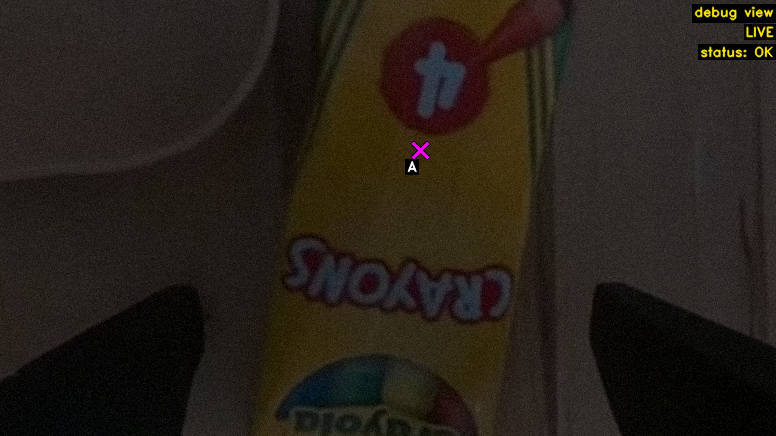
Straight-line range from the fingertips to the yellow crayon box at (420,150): 0.032 m.
